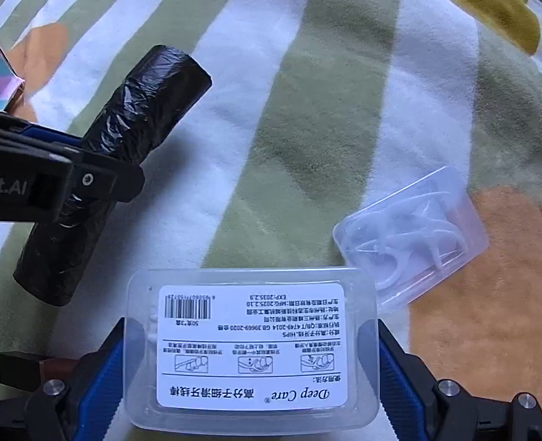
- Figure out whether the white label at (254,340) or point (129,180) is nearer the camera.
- the white label at (254,340)
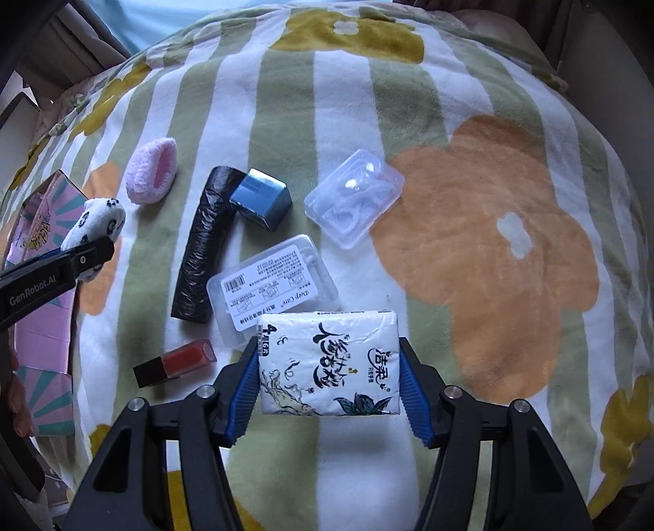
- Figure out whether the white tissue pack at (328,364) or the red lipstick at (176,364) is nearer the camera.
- the white tissue pack
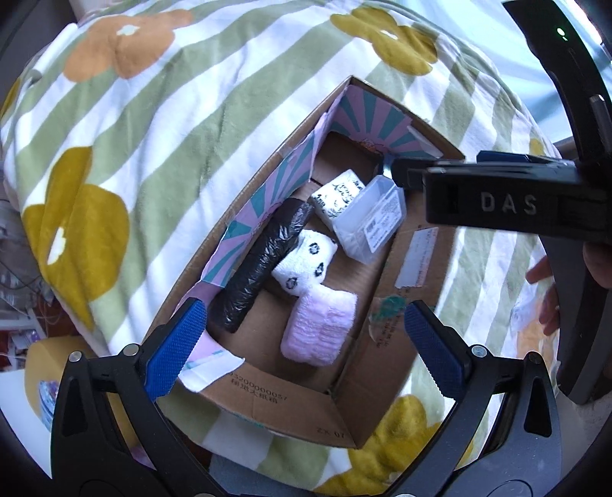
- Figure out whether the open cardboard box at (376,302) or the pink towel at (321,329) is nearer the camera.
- the pink towel
